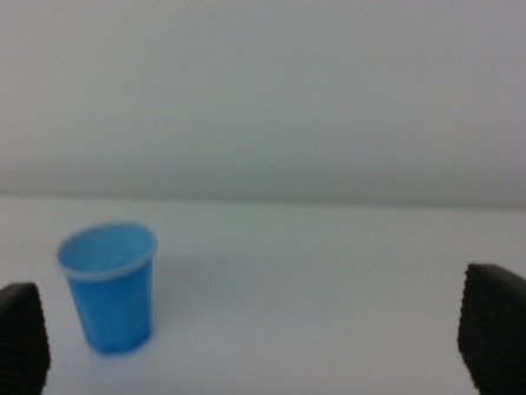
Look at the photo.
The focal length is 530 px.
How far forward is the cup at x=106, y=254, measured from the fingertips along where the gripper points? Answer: 24.7 cm.
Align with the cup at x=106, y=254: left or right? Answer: Left.
